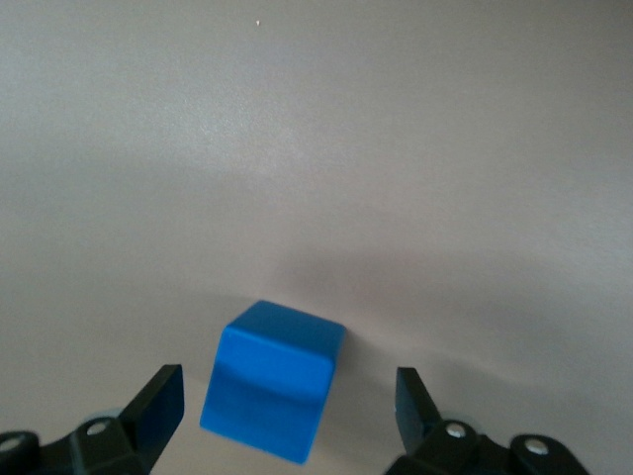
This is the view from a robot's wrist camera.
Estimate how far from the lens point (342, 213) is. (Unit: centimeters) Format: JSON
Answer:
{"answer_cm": 19.4}
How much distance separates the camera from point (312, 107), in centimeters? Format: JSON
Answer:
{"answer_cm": 19.3}
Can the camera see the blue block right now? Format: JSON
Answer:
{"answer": true}
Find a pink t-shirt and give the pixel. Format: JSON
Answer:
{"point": null}
